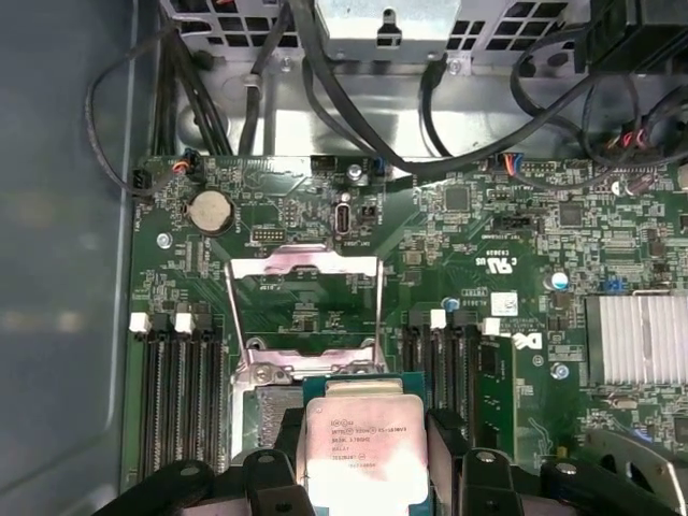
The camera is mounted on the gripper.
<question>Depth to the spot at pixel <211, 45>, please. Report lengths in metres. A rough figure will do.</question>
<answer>Around 0.23 meters.</answer>
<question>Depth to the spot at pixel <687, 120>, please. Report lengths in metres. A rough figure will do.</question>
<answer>Around 0.22 meters.</answer>
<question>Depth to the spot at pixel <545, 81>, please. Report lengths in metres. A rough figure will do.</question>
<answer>Around 0.24 meters.</answer>
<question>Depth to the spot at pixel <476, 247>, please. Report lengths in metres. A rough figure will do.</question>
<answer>Around 0.21 meters.</answer>
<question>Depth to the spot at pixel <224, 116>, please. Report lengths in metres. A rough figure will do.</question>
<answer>Around 0.24 meters.</answer>
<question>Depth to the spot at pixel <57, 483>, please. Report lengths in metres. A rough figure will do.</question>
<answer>Around 0.16 meters.</answer>
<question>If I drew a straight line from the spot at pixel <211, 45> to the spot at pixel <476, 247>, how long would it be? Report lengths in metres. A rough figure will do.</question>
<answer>Roughly 0.18 meters.</answer>
